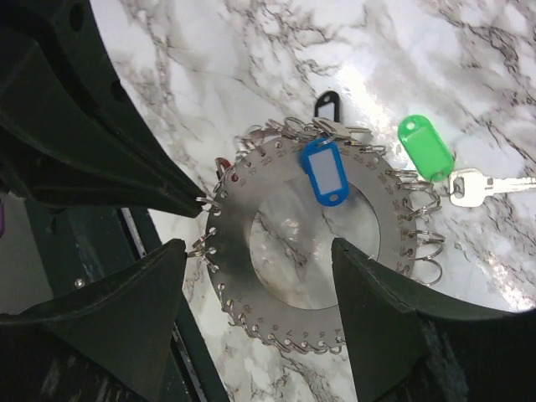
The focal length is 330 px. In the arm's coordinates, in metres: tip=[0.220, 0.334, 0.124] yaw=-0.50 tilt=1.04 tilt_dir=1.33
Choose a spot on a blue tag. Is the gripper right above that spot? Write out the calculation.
Blue tag: at (321, 159)
Going straight down, the gripper lands at: (319, 244)
Error right in the picture: about 0.018 m
Error up in the picture: about 0.051 m
Picture right, in the arm's axes = (cos(yaw), sin(yaw)) = (cos(-0.50), sin(-0.50)) = (0.878, -0.479)
Picture up, in the arm's axes = (-sin(yaw), cos(yaw)) = (0.479, 0.878)
Move = error right * picture right + error up * picture up = 0.018 * (0.878, -0.479) + 0.051 * (0.479, 0.878) = (0.040, 0.036) m
Target = tip + move = (0.220, 0.334) + (0.040, 0.036) = (0.260, 0.370) m
Distance to move = sqrt(0.040^2 + 0.036^2) = 0.054 m
Lined up (within 0.02 m)? 0.054 >= 0.02, so no
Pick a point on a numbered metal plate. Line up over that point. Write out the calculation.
Numbered metal plate: at (272, 165)
Going straight down, the gripper lands at: (319, 244)
Error right in the picture: about -0.010 m
Error up in the picture: about 0.047 m
Picture right, in the arm's axes = (cos(yaw), sin(yaw)) = (cos(-0.50), sin(-0.50)) = (0.878, -0.479)
Picture up, in the arm's axes = (-sin(yaw), cos(yaw)) = (0.479, 0.878)
Move = error right * picture right + error up * picture up = -0.010 * (0.878, -0.479) + 0.047 * (0.479, 0.878) = (0.014, 0.046) m
Target = tip + move = (0.220, 0.334) + (0.014, 0.046) = (0.234, 0.380) m
Distance to move = sqrt(0.014^2 + 0.046^2) = 0.048 m
Lined up before moving (within 0.02 m)? 0.048 >= 0.02, so no
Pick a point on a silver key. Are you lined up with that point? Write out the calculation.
Silver key: at (477, 186)
Going straight down, the gripper lands at: (319, 244)
Error right in the picture: about 0.107 m
Error up in the picture: about 0.036 m
Picture right, in the arm's axes = (cos(yaw), sin(yaw)) = (cos(-0.50), sin(-0.50)) = (0.878, -0.479)
Picture up, in the arm's axes = (-sin(yaw), cos(yaw)) = (0.479, 0.878)
Move = error right * picture right + error up * picture up = 0.107 * (0.878, -0.479) + 0.036 * (0.479, 0.878) = (0.111, -0.020) m
Target = tip + move = (0.220, 0.334) + (0.111, -0.020) = (0.331, 0.314) m
Distance to move = sqrt(0.111^2 + (-0.020)^2) = 0.113 m
Lined up (within 0.02 m)? 0.113 >= 0.02, so no
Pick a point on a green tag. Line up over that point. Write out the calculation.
Green tag: at (432, 159)
Going straight down, the gripper lands at: (319, 244)
Error right in the picture: about 0.081 m
Error up in the picture: about 0.056 m
Picture right, in the arm's axes = (cos(yaw), sin(yaw)) = (cos(-0.50), sin(-0.50)) = (0.878, -0.479)
Picture up, in the arm's axes = (-sin(yaw), cos(yaw)) = (0.479, 0.878)
Move = error right * picture right + error up * picture up = 0.081 * (0.878, -0.479) + 0.056 * (0.479, 0.878) = (0.098, 0.010) m
Target = tip + move = (0.220, 0.334) + (0.098, 0.010) = (0.318, 0.344) m
Distance to move = sqrt(0.098^2 + 0.010^2) = 0.099 m
Lined up before moving (within 0.02 m)? 0.099 >= 0.02, so no
